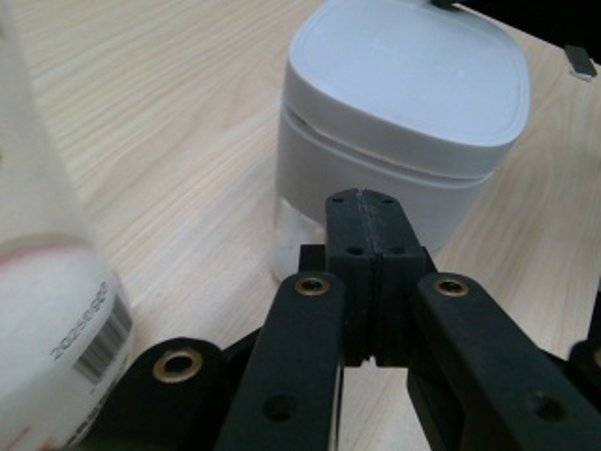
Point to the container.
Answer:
(404, 113)

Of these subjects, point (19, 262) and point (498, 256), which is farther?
point (498, 256)

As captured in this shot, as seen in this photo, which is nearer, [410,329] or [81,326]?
[410,329]

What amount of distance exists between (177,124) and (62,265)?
172mm

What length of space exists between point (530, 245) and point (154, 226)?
8.53 inches

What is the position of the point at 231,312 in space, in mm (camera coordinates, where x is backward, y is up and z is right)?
(-197, -41, -32)

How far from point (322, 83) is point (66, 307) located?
95mm

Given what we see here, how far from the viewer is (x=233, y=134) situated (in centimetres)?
26.6

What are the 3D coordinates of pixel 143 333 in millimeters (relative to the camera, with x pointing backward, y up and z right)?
(-188, -48, -70)

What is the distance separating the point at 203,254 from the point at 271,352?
0.159 meters

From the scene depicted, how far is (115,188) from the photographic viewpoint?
23.3cm

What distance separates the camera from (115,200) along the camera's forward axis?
0.228m

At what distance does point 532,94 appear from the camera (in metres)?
0.329

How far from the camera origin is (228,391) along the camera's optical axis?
0.213ft

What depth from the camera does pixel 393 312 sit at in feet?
0.278

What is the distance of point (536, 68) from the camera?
35.4cm

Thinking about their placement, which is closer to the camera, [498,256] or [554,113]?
[498,256]

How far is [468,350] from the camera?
0.058m
